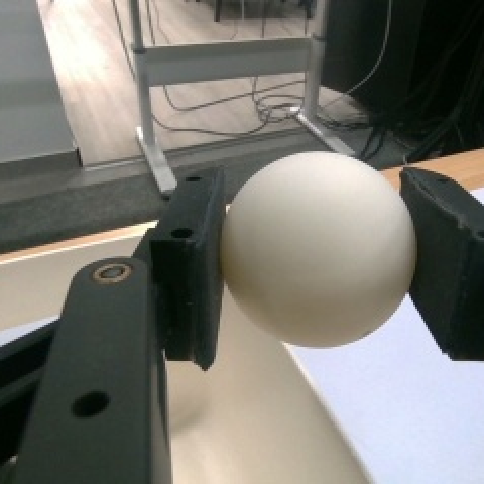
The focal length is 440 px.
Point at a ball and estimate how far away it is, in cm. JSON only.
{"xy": [317, 228], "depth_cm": 9.4}
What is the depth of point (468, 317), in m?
0.086
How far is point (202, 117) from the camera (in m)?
2.151
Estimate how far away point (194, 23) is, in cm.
336.9
